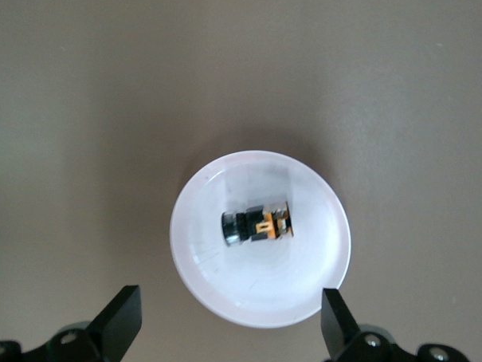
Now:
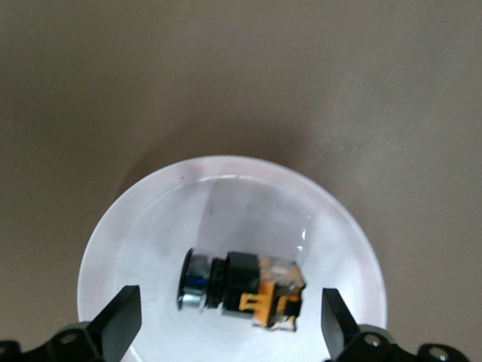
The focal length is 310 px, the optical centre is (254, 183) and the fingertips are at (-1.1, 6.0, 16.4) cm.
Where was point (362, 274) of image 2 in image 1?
[324, 192]
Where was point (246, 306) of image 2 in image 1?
[261, 230]
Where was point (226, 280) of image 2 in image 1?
[246, 221]
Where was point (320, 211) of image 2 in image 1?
[289, 167]
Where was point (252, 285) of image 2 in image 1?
[259, 218]
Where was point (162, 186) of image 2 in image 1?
[197, 187]
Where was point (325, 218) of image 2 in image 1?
[293, 170]
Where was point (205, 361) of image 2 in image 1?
[260, 280]
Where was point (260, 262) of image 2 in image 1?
[264, 207]
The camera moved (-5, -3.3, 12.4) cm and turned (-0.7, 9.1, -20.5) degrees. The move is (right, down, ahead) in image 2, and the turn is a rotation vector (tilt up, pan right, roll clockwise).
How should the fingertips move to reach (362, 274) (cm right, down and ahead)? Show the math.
Match in image 1: (324, 192)
Lens distortion: small
Without the rotation = (324, 192) rotated by (0.7, -9.1, 20.5) degrees = (268, 203)
Shift in x = 268 − 362 = -94 px
Pixels from centre = 268 − 254 = 14 px
Depth = (focal length × move right − pixels from centre × move ahead) ÷ shift = (310 × (-5) − 14 × 12.4) ÷ (-94) = (-1550 − 173.6) ÷ (-94) = -1723.6 ÷ (-94) = 18.3 cm
Right of the camera ≈ 6.5 cm
Down from the camera ≈ 5.5 cm
Offset = (right, down, depth) − fingertips = (6.5, 5.5, 18.3) − (-1.1, 6.0, 16.4) = (7.6, -0.5, 1.9) cm
Is that point where the fingertips would close? no
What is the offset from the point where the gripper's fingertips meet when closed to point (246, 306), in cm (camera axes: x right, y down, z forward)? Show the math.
Match in image 1: (261, 230)
Lens distortion: small
Without the rotation = (261, 230) rotated by (0.7, -9.1, 20.5) degrees = (196, 217)
Shift in y = 217 − 306 = -89 px
Pixels from centre = 217 − 183 = 34 px
Depth = (focal length × move down − pixels from centre × move ahead) ÷ shift = (310 × (-3.3) − 34 × 12.4) ÷ (-89) = (-1023 − 421.6) ÷ (-89) = -1444.6 ÷ (-89) = 16.2 cm
Right of the camera = (x − centre x) × depth ÷ focal length = (246 − 254) × 16.2 ÷ 310 = -0.4 cm
Down from the camera = (y − centre y) × depth ÷ focal length = (306 − 183) × 16.2 ÷ 310 = 6.4 cm
Offset = (right, down, depth) − fingertips = (-0.4, 6.4, 16.2) − (-1.1, 6.0, 16.4) = (0.7, 0.4, -0.2) cm
Is that point where the fingertips would close? yes
